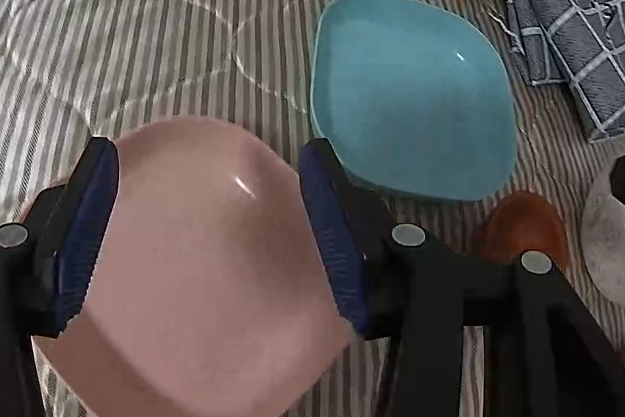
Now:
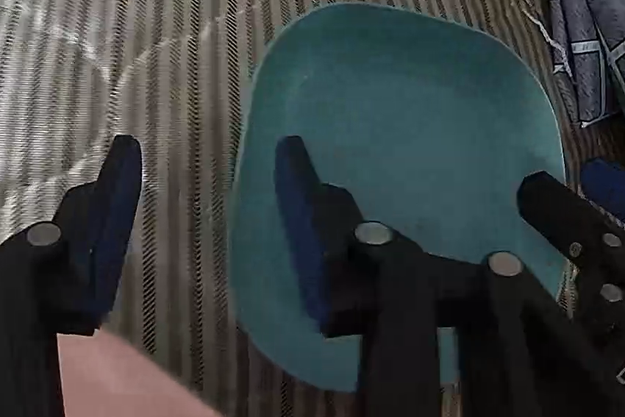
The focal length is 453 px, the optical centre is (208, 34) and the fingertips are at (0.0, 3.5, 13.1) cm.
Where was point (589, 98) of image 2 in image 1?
[535, 64]
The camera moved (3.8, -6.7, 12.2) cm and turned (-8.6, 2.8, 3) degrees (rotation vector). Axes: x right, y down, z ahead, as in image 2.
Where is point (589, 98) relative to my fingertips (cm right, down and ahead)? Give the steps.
Match in image 1: (535, 64)
Lens distortion: too large to triangulate
Depth by eye ≈ 17.5 cm
Right of the camera ≈ 20.2 cm
Down from the camera ≈ 3.4 cm
Offset = (right, down, depth) - fingertips = (20.2, 3.4, 17.5) - (0.0, 3.5, 13.1) = (20.2, -0.1, 4.4) cm
Would closing now pinch that exact spot? no
